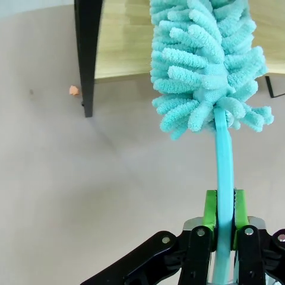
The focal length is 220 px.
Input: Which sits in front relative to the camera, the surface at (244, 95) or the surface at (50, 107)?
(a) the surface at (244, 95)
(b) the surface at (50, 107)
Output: (a)
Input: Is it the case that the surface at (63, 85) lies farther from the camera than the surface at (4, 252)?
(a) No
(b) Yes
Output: (b)
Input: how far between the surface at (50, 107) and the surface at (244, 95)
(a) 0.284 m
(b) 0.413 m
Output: (a)
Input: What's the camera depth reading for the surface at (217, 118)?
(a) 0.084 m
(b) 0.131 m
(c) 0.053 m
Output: (b)
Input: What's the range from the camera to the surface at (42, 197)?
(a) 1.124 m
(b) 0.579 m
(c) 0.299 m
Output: (c)
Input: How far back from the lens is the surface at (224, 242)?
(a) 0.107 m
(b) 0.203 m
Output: (a)
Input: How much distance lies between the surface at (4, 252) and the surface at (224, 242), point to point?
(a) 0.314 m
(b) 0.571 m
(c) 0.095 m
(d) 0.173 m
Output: (a)
